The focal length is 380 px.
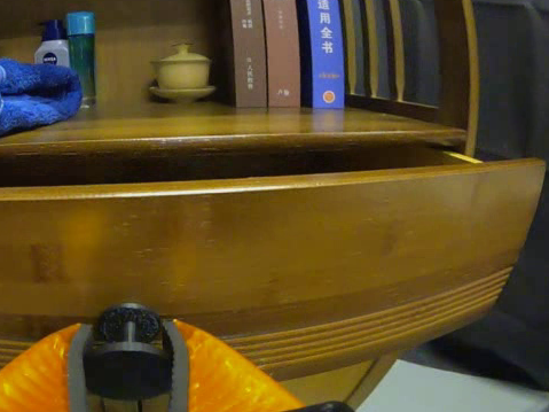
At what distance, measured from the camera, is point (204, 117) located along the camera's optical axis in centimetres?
29.9

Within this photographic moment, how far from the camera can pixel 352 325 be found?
206 millimetres

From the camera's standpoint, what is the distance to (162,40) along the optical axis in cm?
47.5

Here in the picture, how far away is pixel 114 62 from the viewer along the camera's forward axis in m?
0.464

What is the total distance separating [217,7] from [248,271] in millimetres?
459

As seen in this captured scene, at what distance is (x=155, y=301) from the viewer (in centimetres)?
15.7

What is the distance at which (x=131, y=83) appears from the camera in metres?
0.483

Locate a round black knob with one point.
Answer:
[128,354]

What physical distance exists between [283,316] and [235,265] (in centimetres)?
4.7

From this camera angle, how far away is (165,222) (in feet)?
0.484

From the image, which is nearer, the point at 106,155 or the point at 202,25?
the point at 106,155

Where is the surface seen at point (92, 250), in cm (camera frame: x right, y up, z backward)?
(-7.3, -2.2, -14.0)

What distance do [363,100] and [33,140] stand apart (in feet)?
1.149

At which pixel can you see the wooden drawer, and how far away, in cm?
(140, 249), 14.8 cm

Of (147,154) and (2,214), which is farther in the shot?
(147,154)

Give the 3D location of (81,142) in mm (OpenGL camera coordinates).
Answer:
(-113, 43, -198)

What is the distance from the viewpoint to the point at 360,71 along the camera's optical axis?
42.3 cm

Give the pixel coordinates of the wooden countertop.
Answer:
[193, 130]

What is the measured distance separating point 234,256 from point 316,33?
325 millimetres

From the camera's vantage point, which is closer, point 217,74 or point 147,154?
point 147,154
